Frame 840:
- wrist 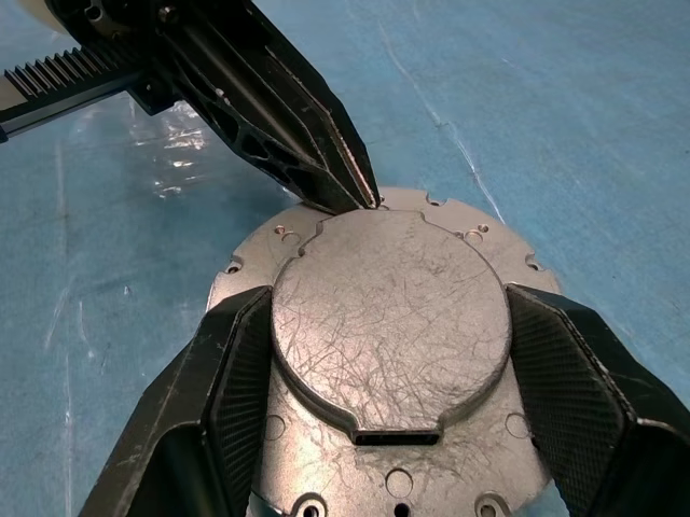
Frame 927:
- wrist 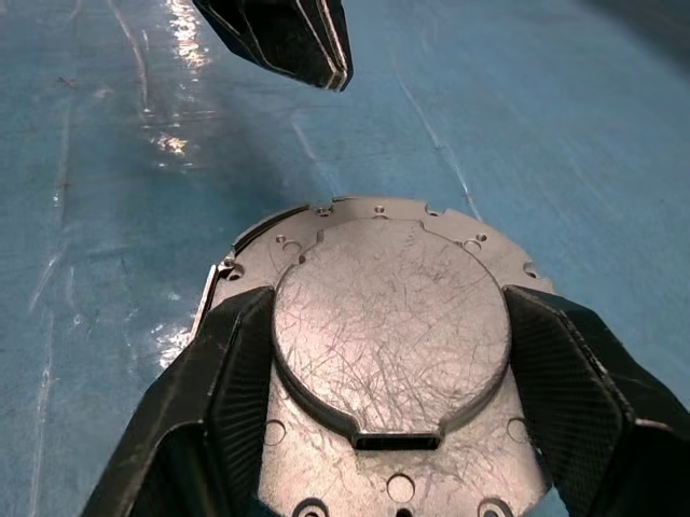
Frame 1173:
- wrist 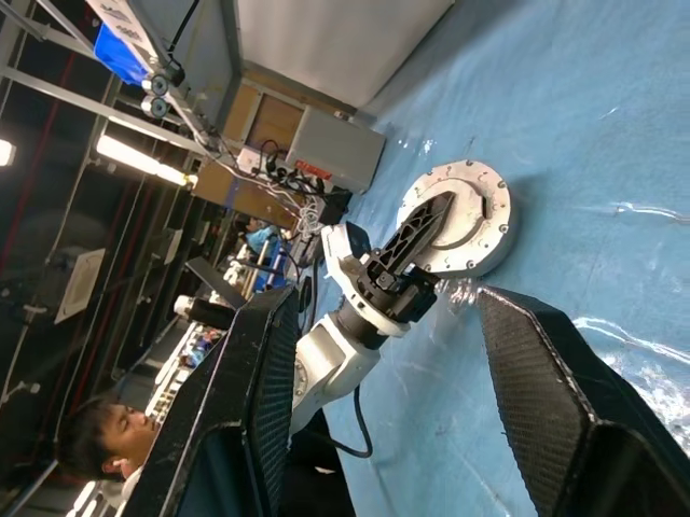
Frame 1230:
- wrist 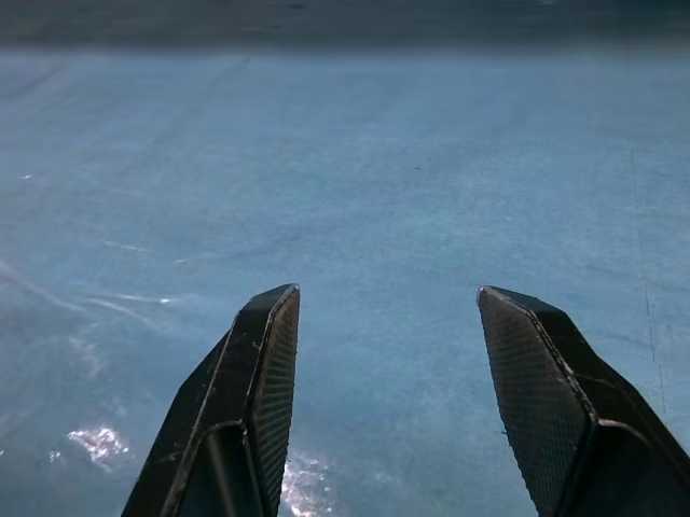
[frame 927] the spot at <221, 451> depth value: 6 centimetres
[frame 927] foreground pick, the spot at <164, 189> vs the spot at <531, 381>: the spot at <531, 381>
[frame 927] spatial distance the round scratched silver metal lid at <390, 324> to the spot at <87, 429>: 8 centimetres
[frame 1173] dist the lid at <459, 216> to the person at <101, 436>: 100 centimetres
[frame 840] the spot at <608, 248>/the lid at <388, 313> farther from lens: the spot at <608, 248>
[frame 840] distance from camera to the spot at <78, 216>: 16 centimetres
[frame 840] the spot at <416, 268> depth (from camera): 10 centimetres
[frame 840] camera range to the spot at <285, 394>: 9 centimetres
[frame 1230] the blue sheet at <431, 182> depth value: 22 centimetres
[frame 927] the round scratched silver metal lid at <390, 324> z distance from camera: 9 centimetres
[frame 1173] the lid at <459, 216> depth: 29 centimetres
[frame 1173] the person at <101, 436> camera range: 95 centimetres
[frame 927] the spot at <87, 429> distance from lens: 11 centimetres
